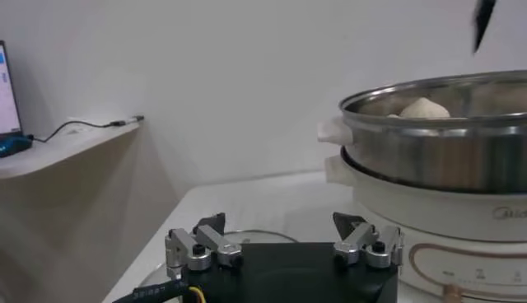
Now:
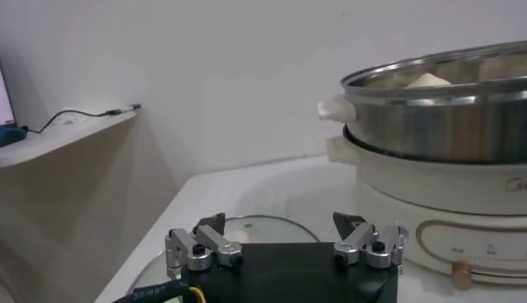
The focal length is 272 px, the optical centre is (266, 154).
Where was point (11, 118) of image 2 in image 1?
[17, 126]
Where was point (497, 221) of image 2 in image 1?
[486, 246]
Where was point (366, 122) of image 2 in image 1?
[362, 146]
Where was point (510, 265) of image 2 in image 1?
[499, 290]
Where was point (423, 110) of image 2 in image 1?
[417, 139]
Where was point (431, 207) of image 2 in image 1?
[424, 230]
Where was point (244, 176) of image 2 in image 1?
[243, 189]
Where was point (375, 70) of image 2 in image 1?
[372, 92]
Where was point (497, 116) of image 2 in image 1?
[485, 149]
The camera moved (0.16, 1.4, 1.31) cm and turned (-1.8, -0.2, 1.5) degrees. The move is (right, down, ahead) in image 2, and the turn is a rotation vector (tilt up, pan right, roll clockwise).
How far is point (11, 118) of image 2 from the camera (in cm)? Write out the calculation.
In image 1: (17, 126)
Lens distortion: small
Without the rotation = (17, 126) rotated by (1.8, 0.2, -1.5) degrees = (17, 124)
Parallax in x = 17 - 11 = 6 px, too small to triangulate
Estimated depth ≈ 67.7 cm
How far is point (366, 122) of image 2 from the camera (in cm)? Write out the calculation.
In image 1: (362, 146)
Lens distortion: small
Without the rotation = (362, 146) rotated by (1.8, 0.2, -1.5) degrees = (363, 135)
Parallax in y = 135 - 122 = 13 px
Pixels from centre = 135 - 154 = -19 px
Depth = (focal length · move down - pixels from centre · move ahead) / parallax = (272 · 1.4 - (-19) · 1.31) / 13 = (380.8 - (-24.89)) / 13 = 405.69 / 13 = 31.2 cm
